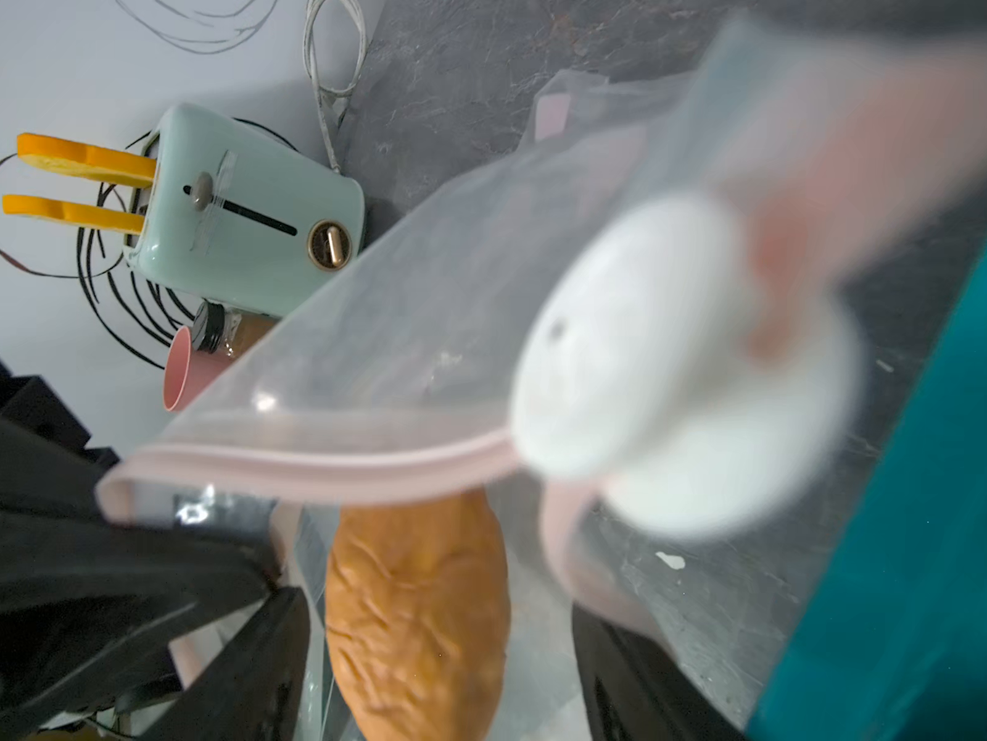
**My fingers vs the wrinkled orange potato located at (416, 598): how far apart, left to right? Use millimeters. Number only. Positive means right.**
-7

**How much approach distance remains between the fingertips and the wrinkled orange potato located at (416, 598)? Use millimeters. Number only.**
10

